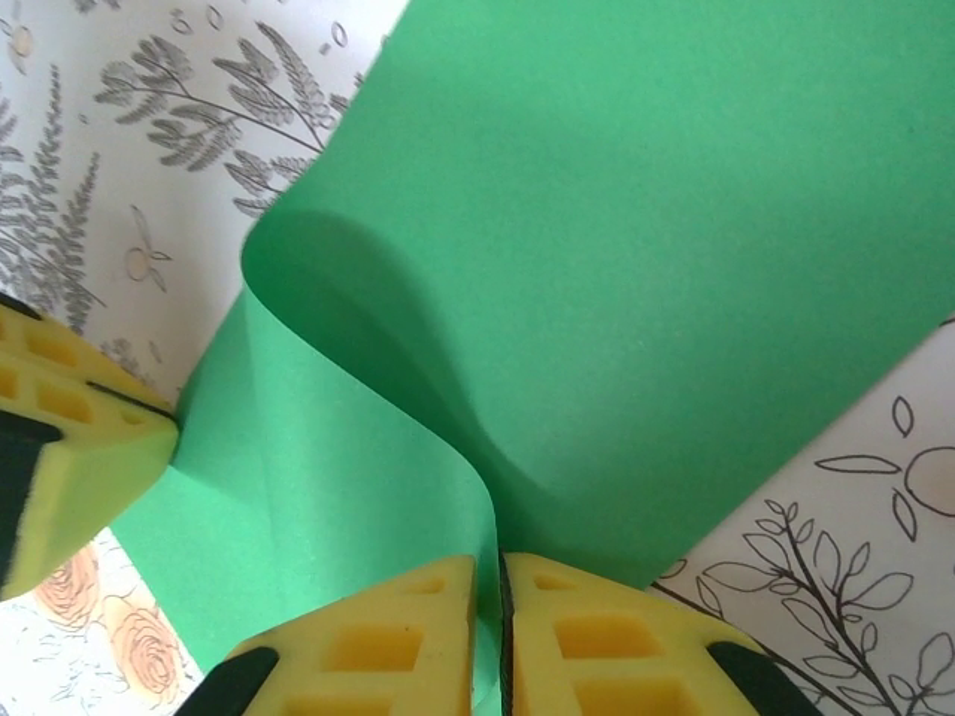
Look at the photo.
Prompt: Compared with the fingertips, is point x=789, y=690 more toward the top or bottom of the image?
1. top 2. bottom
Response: 2. bottom

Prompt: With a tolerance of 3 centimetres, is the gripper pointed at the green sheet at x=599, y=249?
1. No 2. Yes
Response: 1. No

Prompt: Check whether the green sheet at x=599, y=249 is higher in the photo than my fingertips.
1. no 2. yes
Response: 2. yes

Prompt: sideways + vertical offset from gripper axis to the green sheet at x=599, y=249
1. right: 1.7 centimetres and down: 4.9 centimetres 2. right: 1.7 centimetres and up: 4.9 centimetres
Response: 2. right: 1.7 centimetres and up: 4.9 centimetres

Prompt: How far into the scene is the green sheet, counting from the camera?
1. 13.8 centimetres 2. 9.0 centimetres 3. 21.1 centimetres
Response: 2. 9.0 centimetres

